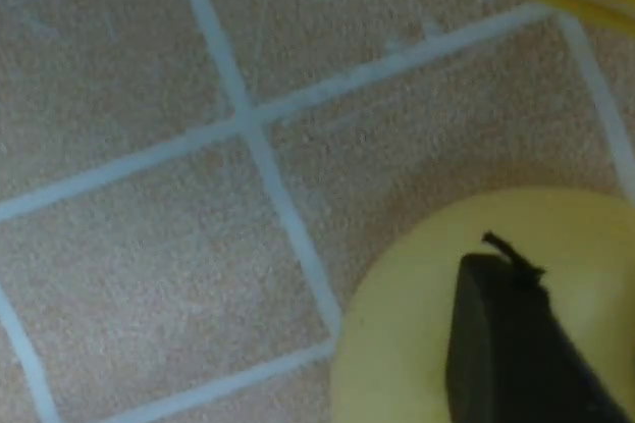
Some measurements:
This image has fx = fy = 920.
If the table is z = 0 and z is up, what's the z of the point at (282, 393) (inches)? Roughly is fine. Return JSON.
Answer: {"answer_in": 0}
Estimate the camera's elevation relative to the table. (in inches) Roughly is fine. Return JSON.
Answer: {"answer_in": 5}
